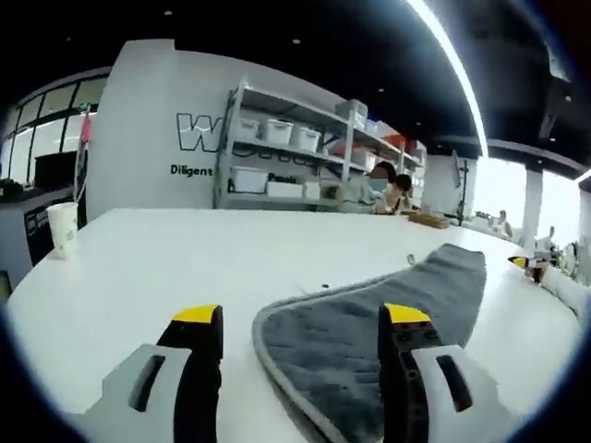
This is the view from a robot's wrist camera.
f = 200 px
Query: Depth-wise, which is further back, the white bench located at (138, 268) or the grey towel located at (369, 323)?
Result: The white bench.
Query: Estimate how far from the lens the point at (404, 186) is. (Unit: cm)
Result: Roughly 219.1cm from the viewpoint.
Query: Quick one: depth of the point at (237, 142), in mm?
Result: Its depth is about 1790mm.
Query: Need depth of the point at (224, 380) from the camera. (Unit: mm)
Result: Close to 96mm.
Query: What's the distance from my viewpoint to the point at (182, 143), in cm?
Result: About 188.2cm from the camera.
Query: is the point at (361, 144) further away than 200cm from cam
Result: yes
